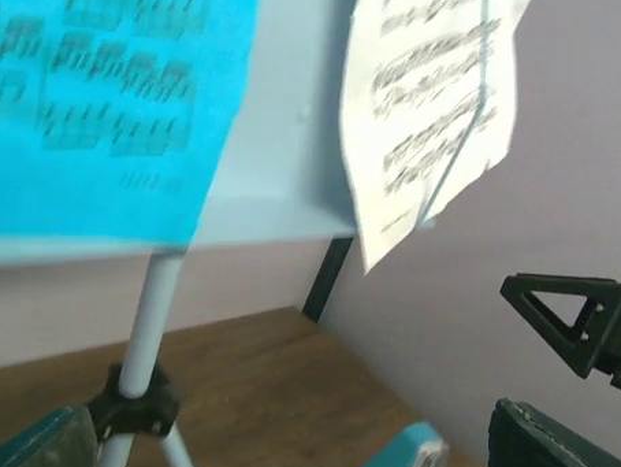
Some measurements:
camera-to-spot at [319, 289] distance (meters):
1.11
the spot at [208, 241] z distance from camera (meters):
0.23
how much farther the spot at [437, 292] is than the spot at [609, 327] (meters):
0.60
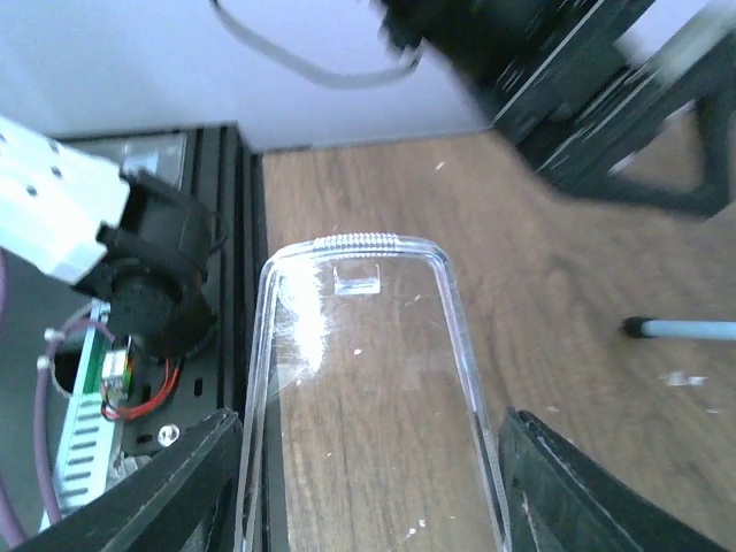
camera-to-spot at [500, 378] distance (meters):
0.37
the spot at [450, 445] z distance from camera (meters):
0.34
